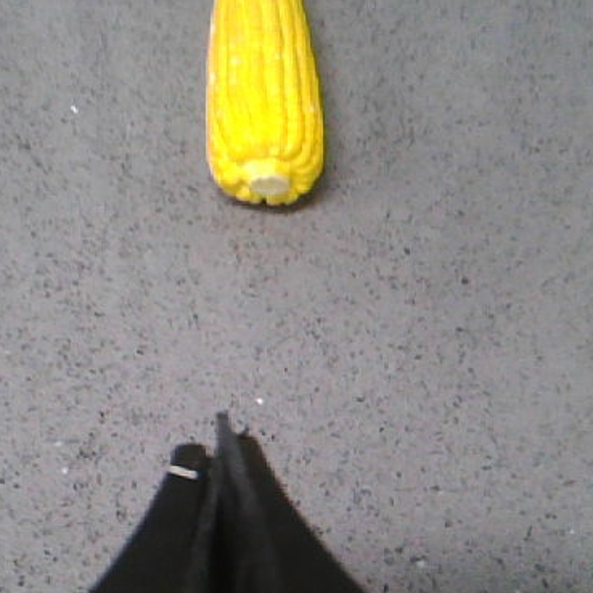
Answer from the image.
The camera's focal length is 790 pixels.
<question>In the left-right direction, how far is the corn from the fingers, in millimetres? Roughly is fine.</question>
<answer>Maybe 20 millimeters right.</answer>
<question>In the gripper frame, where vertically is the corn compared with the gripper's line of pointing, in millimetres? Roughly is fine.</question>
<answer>Shift 17 millimeters up to line up.</answer>
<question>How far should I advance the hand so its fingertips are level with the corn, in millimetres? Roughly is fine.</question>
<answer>Roughly 231 millimeters ahead of the tips.</answer>
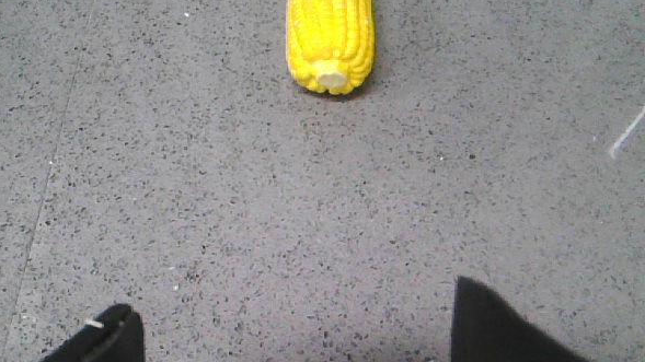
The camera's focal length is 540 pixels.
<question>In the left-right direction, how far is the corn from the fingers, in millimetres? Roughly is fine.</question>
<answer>Maybe 17 millimeters right.</answer>
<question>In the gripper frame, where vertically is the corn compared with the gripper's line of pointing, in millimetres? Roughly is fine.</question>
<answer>Shift 63 millimeters up to line up.</answer>
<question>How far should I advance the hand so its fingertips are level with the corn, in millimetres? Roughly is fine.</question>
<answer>Roughly 225 millimeters ahead of the tips.</answer>
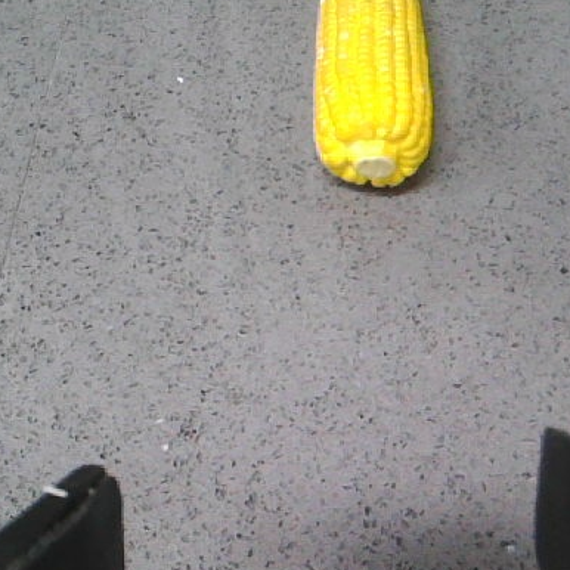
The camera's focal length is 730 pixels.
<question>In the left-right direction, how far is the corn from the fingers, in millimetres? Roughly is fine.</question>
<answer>Maybe 17 millimeters right.</answer>
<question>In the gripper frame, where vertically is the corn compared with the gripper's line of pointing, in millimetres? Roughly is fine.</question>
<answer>Shift 60 millimeters up to line up.</answer>
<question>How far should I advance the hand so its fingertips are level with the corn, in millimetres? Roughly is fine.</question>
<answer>Roughly 224 millimeters ahead of the tips.</answer>
